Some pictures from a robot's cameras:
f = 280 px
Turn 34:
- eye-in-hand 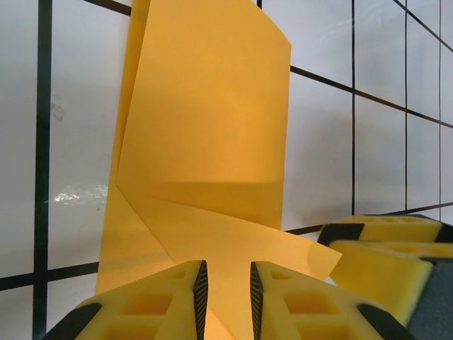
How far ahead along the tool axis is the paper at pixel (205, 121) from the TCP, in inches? 2.4 in or so.
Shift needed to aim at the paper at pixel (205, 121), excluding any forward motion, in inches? Adjust 0.4 in left and 1.4 in up.
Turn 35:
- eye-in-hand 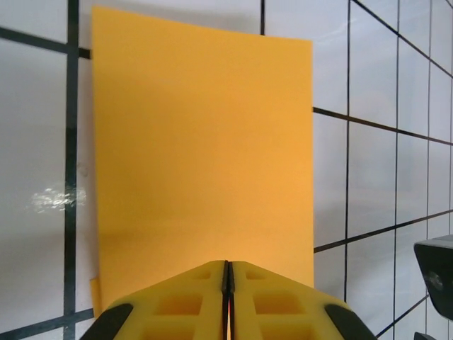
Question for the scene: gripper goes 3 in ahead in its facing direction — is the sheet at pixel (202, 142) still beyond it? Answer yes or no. no
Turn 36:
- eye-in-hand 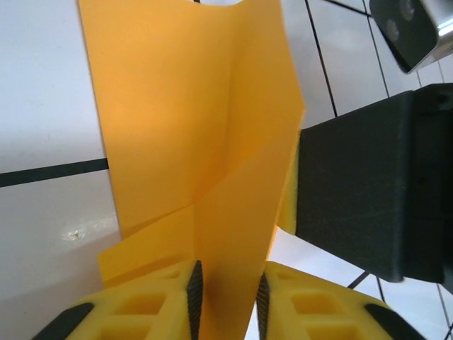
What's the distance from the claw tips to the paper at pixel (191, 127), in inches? About 2.4 in.
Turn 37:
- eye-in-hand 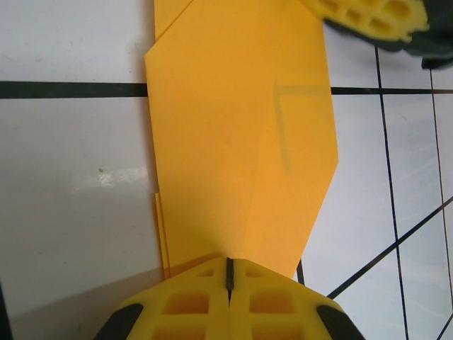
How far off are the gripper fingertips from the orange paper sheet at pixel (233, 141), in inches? 1.8 in in a straight line.
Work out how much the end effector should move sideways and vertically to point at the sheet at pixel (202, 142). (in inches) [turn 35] Roughly 0.5 in left and 0.9 in up.
